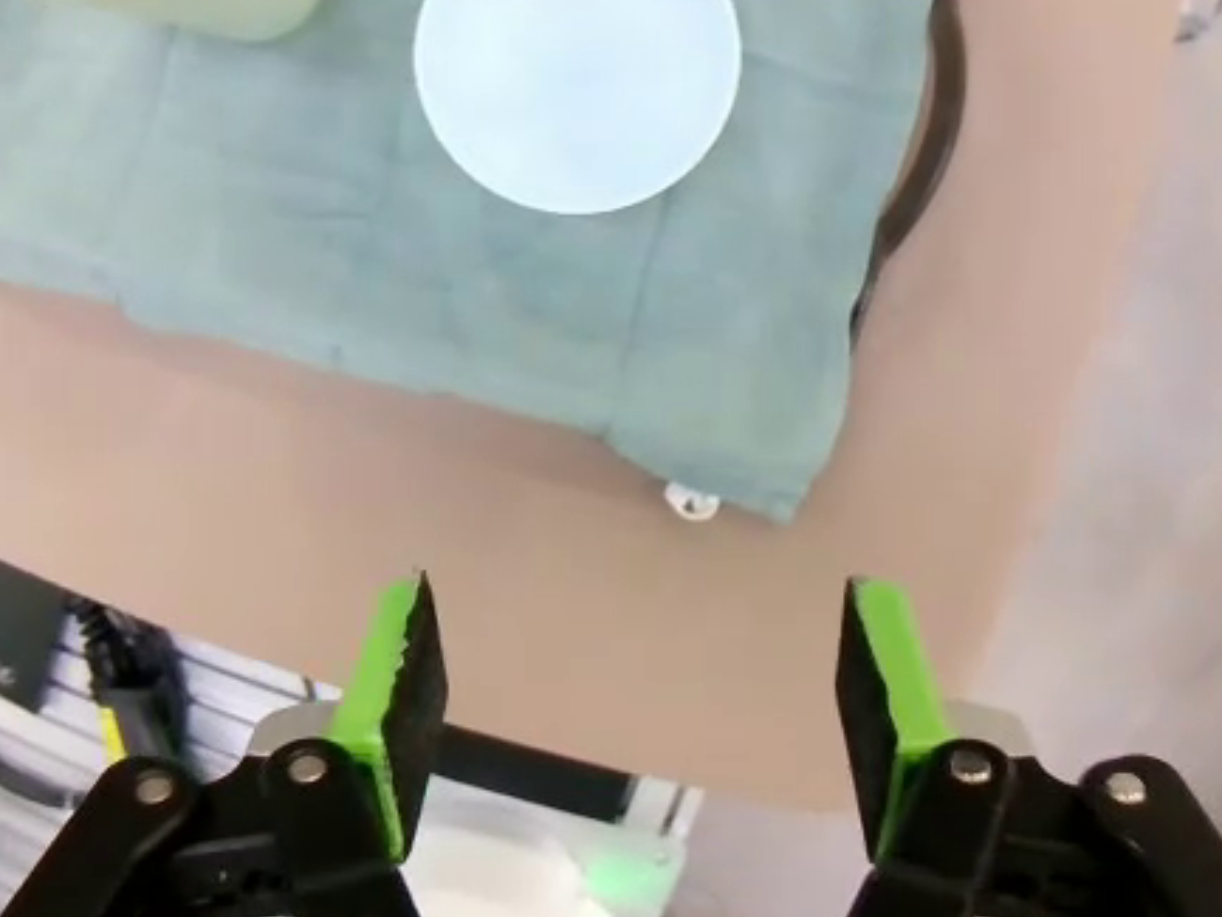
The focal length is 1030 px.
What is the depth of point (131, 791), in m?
0.09
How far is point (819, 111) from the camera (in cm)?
40.0
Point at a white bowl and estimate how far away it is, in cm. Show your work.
Pixel: (574, 32)
Edges: (416, 56), (740, 56)
Apparent size = 740 - 416 = 324 px
Physical size: about 11.4 cm
Depth = focal length * physical size / apparent size = 1030 * 11.4 / 324 = 36.2 cm
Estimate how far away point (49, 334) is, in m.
0.41
